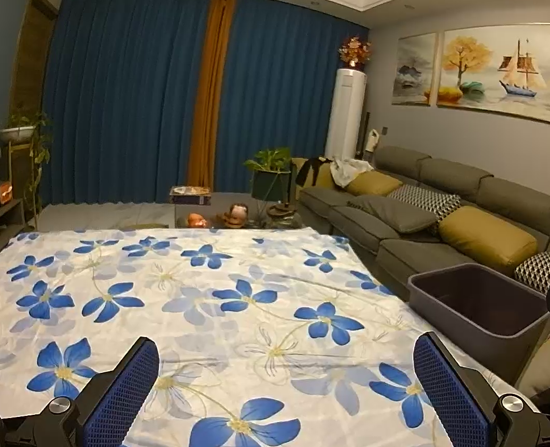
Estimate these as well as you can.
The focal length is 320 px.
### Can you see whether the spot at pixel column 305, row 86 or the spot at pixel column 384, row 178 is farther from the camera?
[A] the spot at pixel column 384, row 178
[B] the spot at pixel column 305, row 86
B

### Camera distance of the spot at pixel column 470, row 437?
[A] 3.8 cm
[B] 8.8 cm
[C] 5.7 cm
C

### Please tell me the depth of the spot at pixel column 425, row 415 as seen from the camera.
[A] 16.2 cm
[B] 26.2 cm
B

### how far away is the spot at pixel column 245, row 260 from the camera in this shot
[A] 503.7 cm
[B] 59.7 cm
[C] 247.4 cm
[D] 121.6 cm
B

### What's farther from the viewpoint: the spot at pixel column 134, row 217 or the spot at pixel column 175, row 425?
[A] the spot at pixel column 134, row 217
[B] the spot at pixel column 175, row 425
A

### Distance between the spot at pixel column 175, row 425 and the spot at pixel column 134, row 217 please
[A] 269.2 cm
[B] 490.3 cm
A

